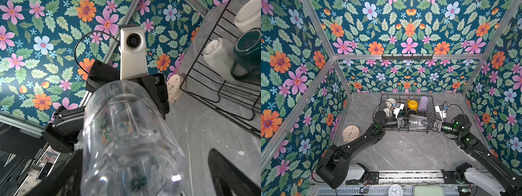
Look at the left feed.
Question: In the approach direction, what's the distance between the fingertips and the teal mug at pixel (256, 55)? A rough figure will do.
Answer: I'd say 17 centimetres.

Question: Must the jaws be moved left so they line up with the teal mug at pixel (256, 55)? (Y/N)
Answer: N.

